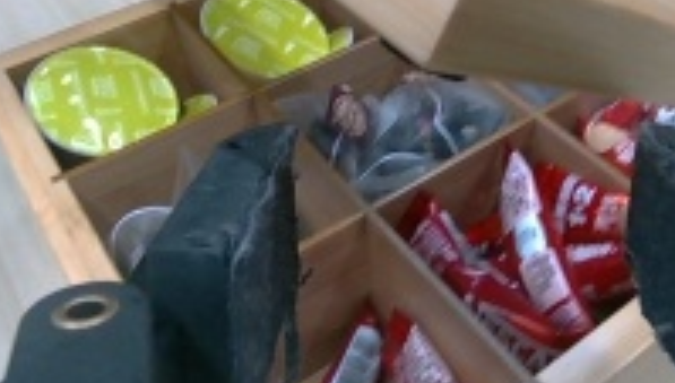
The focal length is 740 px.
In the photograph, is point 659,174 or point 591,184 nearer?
point 659,174

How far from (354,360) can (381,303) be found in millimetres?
20

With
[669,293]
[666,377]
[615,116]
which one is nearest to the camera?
[669,293]

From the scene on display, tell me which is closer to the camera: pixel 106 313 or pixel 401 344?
pixel 106 313

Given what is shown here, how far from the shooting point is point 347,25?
1.043 ft

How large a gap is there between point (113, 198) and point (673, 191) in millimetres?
201

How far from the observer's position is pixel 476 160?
0.767ft

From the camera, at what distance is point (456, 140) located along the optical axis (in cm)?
24.7

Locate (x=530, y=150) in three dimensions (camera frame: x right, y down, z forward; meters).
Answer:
(0.066, -0.014, 0.244)

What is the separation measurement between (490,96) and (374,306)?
8.1 cm

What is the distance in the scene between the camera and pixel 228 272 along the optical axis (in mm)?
68

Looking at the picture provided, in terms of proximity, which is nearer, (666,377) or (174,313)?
(174,313)

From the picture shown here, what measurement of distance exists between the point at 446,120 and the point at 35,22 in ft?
0.947

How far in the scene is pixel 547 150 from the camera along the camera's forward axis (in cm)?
24.0

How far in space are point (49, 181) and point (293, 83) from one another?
86 millimetres

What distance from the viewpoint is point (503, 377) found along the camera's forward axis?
0.189 m

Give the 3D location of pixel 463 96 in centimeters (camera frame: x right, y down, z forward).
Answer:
(4.4, -3.4, 25.5)

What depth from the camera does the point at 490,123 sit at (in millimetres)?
245

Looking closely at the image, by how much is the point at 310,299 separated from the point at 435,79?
3.54 inches

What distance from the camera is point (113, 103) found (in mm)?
278

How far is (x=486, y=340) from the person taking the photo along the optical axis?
0.189m

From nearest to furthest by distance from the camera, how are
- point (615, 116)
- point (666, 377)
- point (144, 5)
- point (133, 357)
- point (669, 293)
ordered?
point (133, 357), point (669, 293), point (666, 377), point (615, 116), point (144, 5)

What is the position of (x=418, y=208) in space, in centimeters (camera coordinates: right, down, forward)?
(2.5, 0.5, 22.5)
